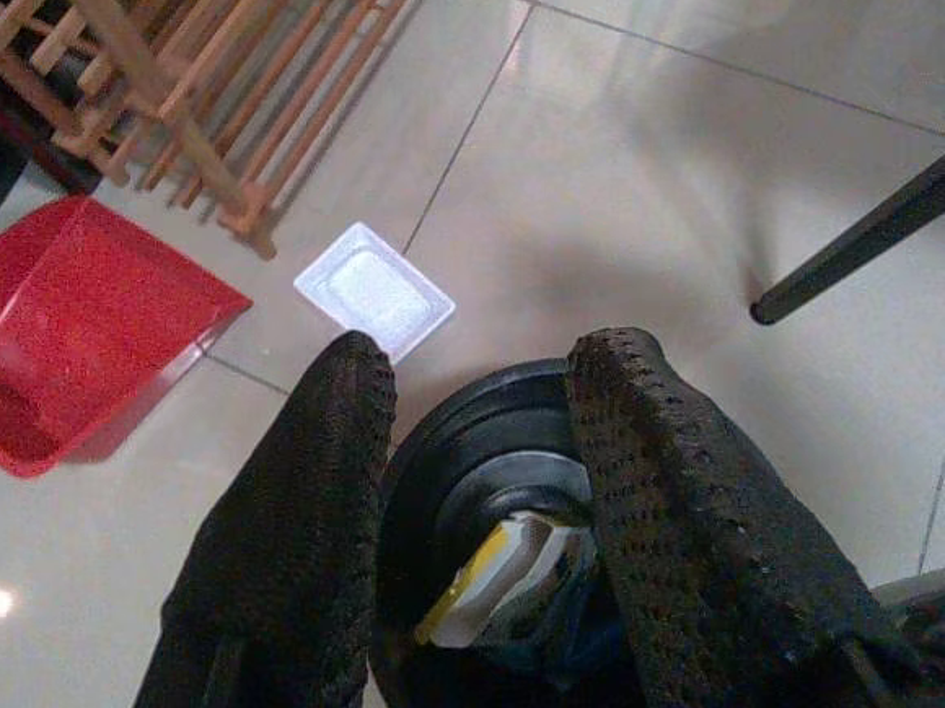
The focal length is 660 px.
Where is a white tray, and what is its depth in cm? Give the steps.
Position in the image: (375, 288)
Edge pixels: (323, 251), (426, 339)
Size in pixels = sqrt((426 - 323)^2 + (339 - 251)^2) = 135 px
Real size ≈ 14.7 cm
Distance from the camera = focal length * real size / size in pixels = 660 * 14.7 / 135 = 71.9 cm
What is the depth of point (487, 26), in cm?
78.0
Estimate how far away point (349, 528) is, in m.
0.066
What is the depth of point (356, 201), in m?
0.723
